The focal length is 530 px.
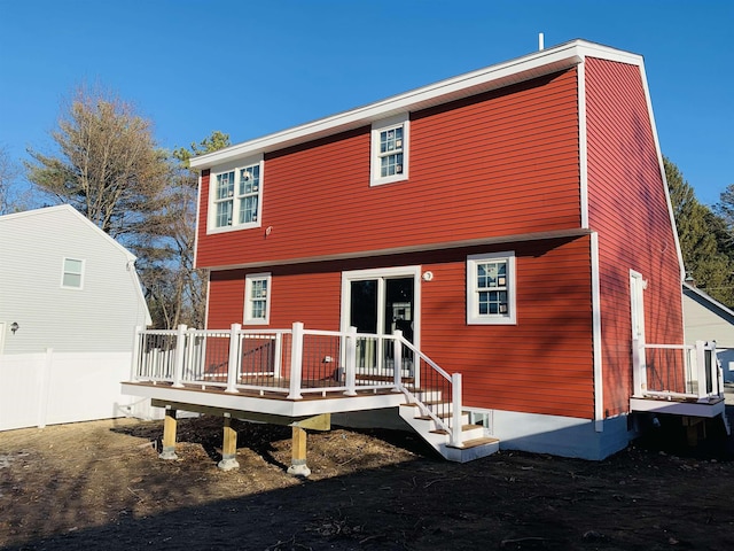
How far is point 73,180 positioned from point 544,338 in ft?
83.3

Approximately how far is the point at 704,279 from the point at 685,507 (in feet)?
104

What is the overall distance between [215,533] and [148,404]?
375 inches

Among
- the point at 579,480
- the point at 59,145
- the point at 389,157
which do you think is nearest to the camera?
the point at 579,480

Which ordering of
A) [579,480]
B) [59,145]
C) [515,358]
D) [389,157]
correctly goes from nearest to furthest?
[579,480] → [515,358] → [389,157] → [59,145]

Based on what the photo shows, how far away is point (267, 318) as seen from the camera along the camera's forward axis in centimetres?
1237

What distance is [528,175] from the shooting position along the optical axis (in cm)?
860

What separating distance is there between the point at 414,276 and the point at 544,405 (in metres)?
3.30

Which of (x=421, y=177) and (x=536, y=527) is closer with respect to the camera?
(x=536, y=527)

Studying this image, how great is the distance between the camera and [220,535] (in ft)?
15.9

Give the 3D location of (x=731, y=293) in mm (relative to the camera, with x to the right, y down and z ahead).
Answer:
(22108, 1079, 32219)

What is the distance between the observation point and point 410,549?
4453 mm

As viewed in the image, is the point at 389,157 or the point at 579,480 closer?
the point at 579,480

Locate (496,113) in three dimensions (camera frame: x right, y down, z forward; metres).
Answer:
(2.21, -2.79, 9.11)

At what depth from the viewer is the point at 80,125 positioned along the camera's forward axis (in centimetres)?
2600

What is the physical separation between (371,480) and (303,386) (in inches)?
86.8

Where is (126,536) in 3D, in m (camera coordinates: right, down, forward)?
(-2.23, 2.42, 4.91)

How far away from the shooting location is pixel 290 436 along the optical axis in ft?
31.8

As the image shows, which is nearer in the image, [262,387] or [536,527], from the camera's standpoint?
[536,527]

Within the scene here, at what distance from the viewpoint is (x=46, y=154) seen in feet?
84.9

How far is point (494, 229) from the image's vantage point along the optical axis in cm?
878

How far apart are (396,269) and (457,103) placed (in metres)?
3.25

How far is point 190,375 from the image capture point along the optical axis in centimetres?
853
